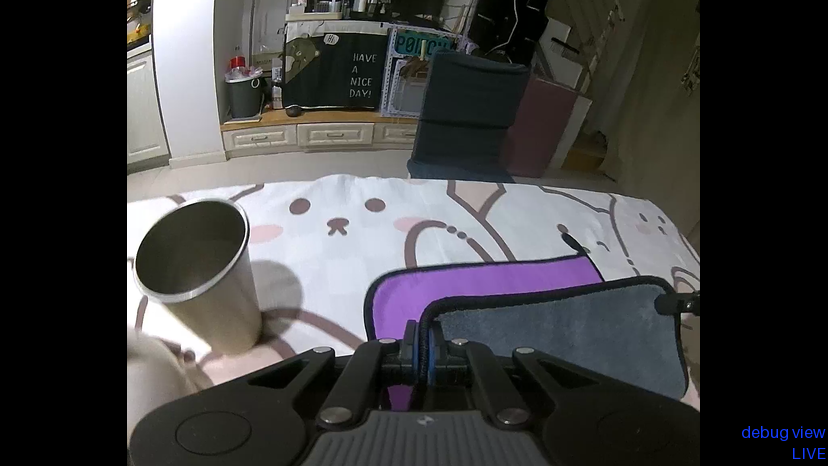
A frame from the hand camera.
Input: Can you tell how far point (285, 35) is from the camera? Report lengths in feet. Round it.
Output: About 4 feet from the camera.
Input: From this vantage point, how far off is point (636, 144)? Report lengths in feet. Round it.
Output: Somewhere near 7 feet.
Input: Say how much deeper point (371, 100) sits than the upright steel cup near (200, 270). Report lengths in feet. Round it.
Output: Roughly 5 feet.
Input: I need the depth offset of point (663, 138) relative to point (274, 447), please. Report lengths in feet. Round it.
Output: It's 6 feet deeper.
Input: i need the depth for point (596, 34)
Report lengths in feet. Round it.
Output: Its depth is about 5 feet.
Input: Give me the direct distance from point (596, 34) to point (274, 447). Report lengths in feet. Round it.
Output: approx 8 feet
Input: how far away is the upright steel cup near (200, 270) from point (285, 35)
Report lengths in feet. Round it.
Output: ~6 feet
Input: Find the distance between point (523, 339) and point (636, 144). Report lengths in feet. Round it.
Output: It's about 10 feet.
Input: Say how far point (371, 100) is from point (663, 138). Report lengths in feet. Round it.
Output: It's about 8 feet.
